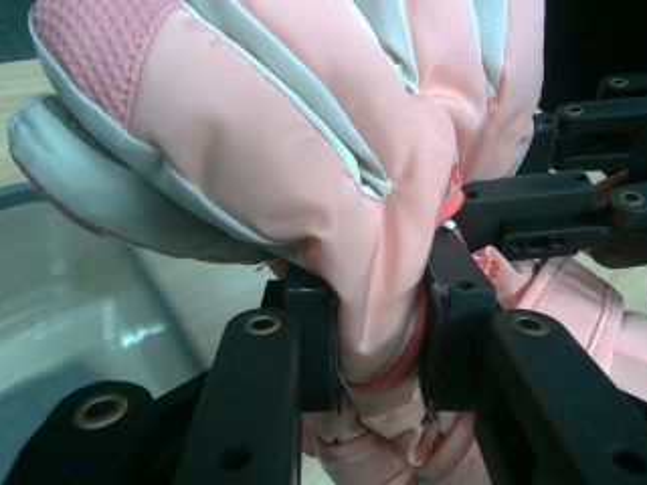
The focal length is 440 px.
[INFO] the spot at pixel <120, 79> distance to camera: 0.07 m
[INFO] estimated depth of the spot at pixel <189, 336>: 0.28 m
[INFO] which nearer the spot at pixel <486, 73> or the spot at pixel <134, 257>: the spot at pixel <486, 73>
[INFO] the spot at pixel <510, 267> depth estimate: 0.10 m
[INFO] the spot at pixel <138, 199> distance from lens: 0.08 m
[INFO] the spot at pixel <172, 201> depth: 0.08 m
